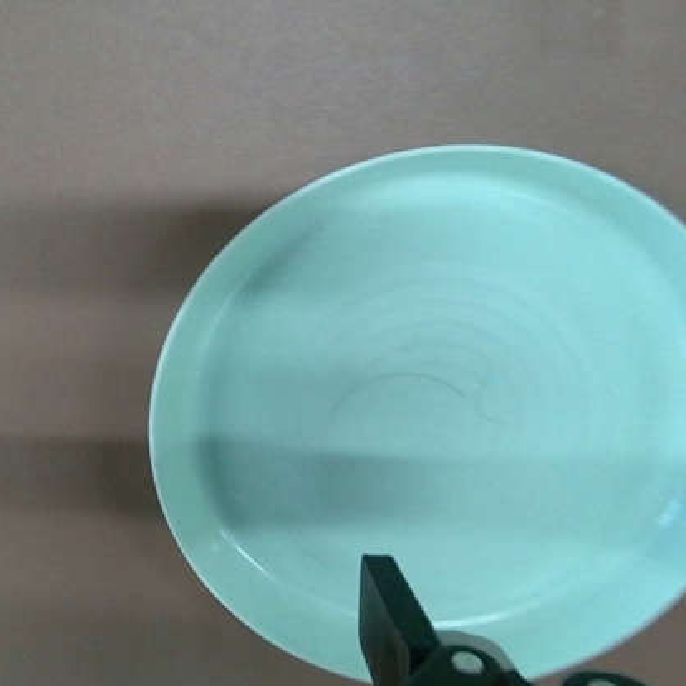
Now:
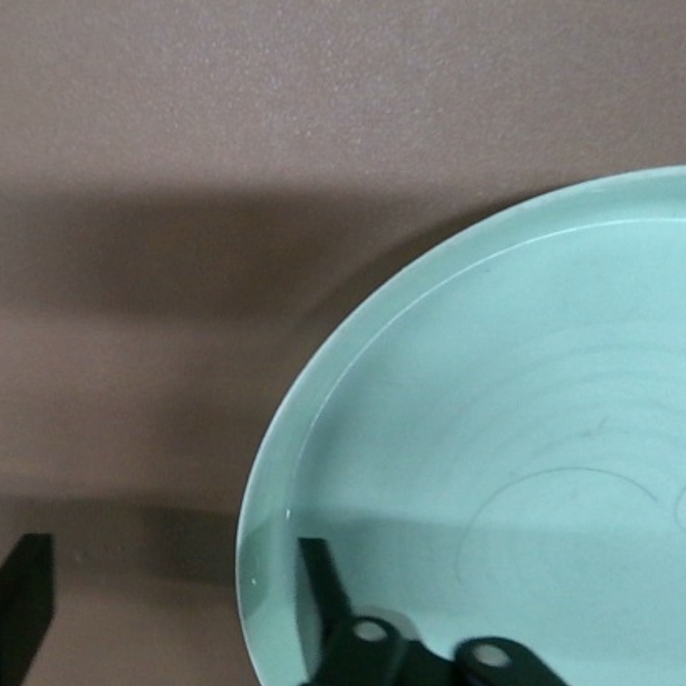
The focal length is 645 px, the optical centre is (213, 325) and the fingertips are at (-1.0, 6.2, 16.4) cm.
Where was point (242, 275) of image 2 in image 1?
[144, 256]
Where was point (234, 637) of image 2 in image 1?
[170, 537]
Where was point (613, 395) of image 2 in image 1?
[423, 317]
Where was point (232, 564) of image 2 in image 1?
[153, 481]
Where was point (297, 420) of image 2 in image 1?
[185, 360]
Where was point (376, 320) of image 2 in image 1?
[234, 274]
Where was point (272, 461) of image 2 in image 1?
[169, 394]
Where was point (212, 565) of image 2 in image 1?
[144, 484]
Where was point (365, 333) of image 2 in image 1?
[227, 285]
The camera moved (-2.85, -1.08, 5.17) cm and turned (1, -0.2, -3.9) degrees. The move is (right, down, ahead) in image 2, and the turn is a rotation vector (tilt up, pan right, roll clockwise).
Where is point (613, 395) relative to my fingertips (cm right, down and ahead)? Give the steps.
Match in image 1: (423, 317)
Lens distortion: small
Without the rotation = (423, 317) rotated by (-1, 0.2, 3.9) degrees = (425, 343)
Parallax in x = 425 − 613 = -188 px
Pixels from centre = 425 − 213 = 212 px
Depth = (focal length × move right − pixels from centre × move ahead) ÷ parallax = (645 × (-2.85) − 212 × 5.17) ÷ (-188) = (-1838.25 − 1096.04) ÷ (-188) = -2934.29 ÷ (-188) = 15.6 cm
Right of the camera = (x − centre x) × depth ÷ focal length = (613 − 213) × 15.6 ÷ 645 = 9.7 cm
Down from the camera = (y − centre y) × depth ÷ focal length = (395 − 325) × 15.6 ÷ 645 = 1.7 cm
From the fingertips = (right, down, depth) − fingertips = (9.7, 1.7, 15.6) − (-1.0, 6.2, 16.4) = (10.7, -4.5, -0.8) cm
Is that point where the fingertips would close? no
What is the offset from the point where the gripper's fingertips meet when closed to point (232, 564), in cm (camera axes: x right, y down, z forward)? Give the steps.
Match in image 1: (153, 481)
Lens distortion: small
Without the rotation = (153, 481) rotated by (-1, 0.2, 3.9) degrees = (144, 489)
Parallax in x = 144 − 232 = -88 px
Pixels from centre = 144 − 213 = -69 px
Depth = (focal length × move right − pixels from centre × move ahead) ÷ parallax = (645 × (-2.85) − (-69) × 5.17) ÷ (-88) = (-1838.25 − (-356.73)) ÷ (-88) = -1481.52 ÷ (-88) = 16.8 cm
Right of the camera = (x − centre x) × depth ÷ focal length = (232 − 213) × 16.8 ÷ 645 = 0.5 cm
Down from the camera = (y − centre y) × depth ÷ focal length = (564 − 325) × 16.8 ÷ 645 = 6.2 cm
From the fingertips = (right, down, depth) − fingertips = (0.5, 6.2, 16.8) − (-1.0, 6.2, 16.4) = (1.5, 0.0, 0.4) cm
Is that point where the fingertips would close? yes
